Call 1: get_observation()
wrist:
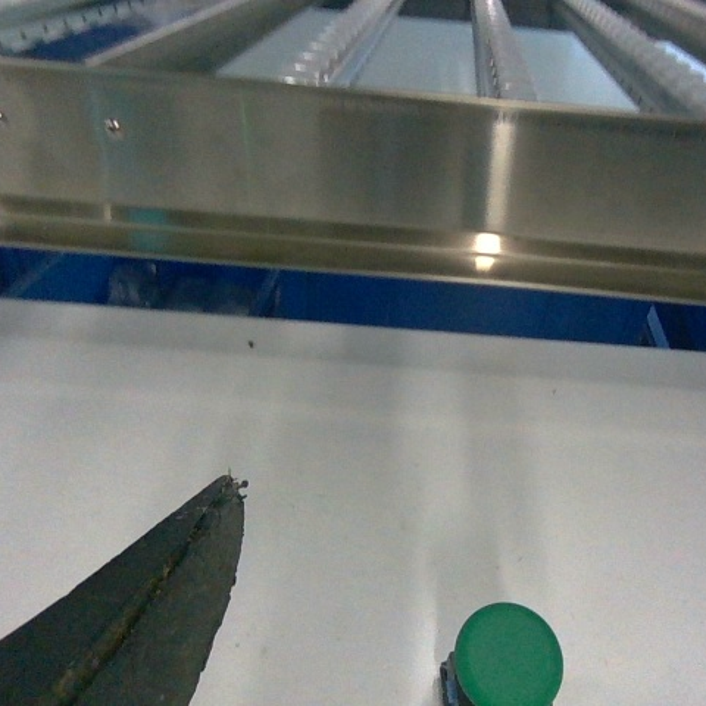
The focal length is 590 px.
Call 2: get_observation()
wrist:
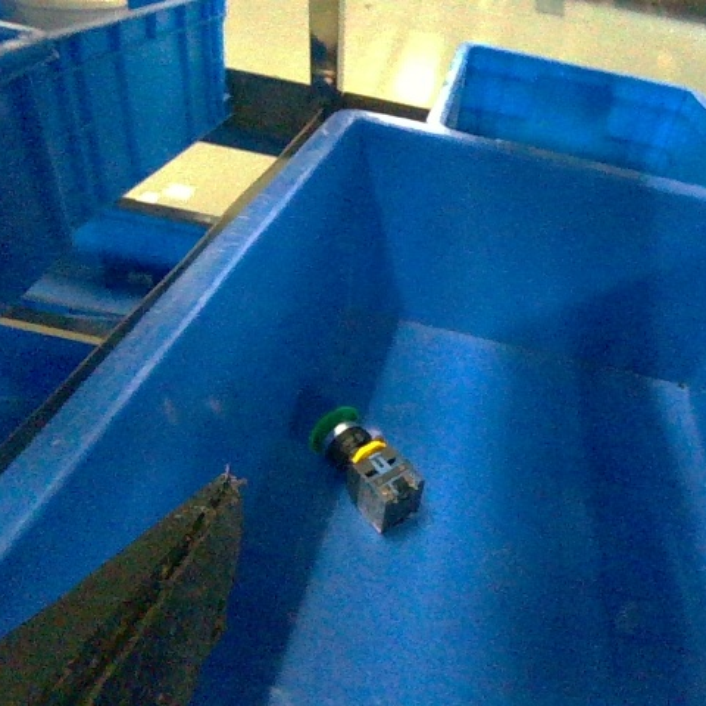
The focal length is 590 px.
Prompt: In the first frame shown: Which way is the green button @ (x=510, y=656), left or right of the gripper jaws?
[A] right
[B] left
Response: A

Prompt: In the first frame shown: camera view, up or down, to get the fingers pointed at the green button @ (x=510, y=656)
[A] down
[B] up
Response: A

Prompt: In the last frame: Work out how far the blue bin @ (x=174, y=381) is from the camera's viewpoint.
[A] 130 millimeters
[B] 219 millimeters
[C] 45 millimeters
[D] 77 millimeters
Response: B

